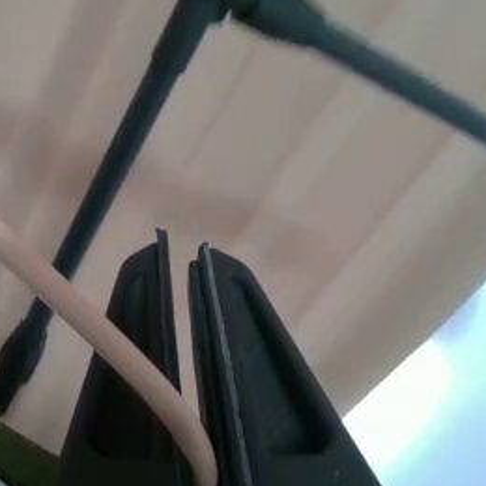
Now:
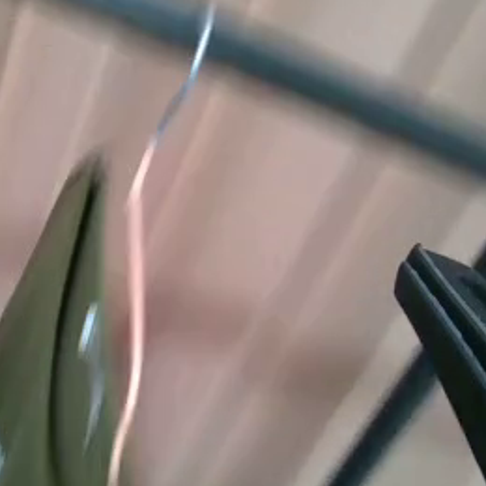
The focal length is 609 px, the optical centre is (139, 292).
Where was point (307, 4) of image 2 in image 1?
out of view
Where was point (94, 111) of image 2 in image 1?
out of view
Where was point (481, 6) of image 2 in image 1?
out of view
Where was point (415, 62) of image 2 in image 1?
out of view
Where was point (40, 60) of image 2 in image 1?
out of view
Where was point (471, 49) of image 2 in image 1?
out of view
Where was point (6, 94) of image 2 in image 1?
out of view
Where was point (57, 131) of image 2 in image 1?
out of view
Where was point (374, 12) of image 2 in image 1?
out of view
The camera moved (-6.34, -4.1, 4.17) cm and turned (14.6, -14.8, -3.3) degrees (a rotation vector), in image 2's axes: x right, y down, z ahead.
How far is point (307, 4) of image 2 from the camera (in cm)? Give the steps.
In image 1: out of view, so can't triangulate
Depth ≈ 42.4 cm
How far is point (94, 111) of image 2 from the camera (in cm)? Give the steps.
In image 1: out of view, so can't triangulate
Depth ≈ 46.9 cm
